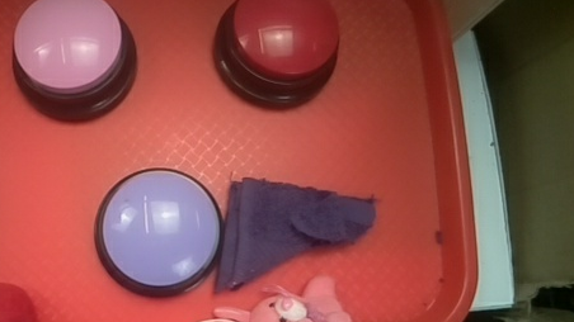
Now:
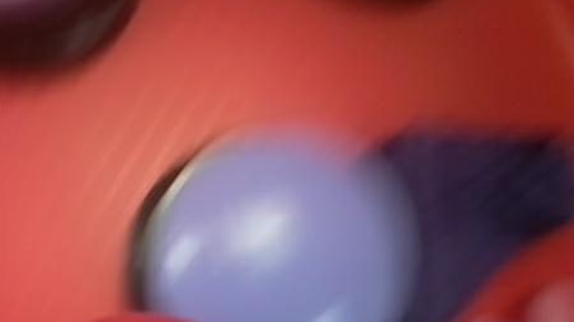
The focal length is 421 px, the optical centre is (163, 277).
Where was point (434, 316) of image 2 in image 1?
[238, 274]
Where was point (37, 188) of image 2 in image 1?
[61, 177]
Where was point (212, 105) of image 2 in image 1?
[154, 151]
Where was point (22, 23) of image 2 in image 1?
[67, 99]
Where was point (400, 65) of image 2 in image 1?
[263, 143]
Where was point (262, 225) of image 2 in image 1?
[149, 212]
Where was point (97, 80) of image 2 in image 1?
[100, 129]
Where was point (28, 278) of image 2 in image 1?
[49, 218]
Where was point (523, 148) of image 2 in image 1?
[314, 199]
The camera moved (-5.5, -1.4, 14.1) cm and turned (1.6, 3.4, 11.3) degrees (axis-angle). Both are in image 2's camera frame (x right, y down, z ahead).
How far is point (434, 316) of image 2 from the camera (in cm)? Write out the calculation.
Same point in image 1: (238, 274)
Lens distortion: too large to triangulate
Depth by eye ≈ 12.9 cm
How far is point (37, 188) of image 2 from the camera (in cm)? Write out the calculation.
Same point in image 1: (61, 177)
Lens distortion: small
With the camera's turn undone = (61, 177) rotated by (-1.6, -3.4, -11.3) degrees = (18, 212)
Disparity in y = 212 - 188 = 24 px
Pixels from centre = 212 - 277 = -65 px
Depth = (focal length * move down - pixels from centre * move ahead) / disparity = (421 * (-1.4) - (-65) * 14.1) / 24 = (-589.4 - (-916.5)) / 24 = 327.1 / 24 = 13.6 cm
